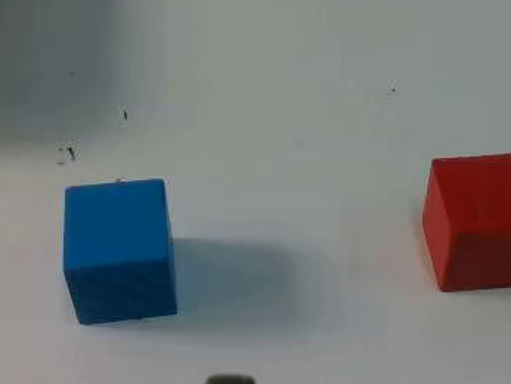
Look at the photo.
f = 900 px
1. The length of the blue cube @ 117,232 is what?
Around 6.9 cm long.
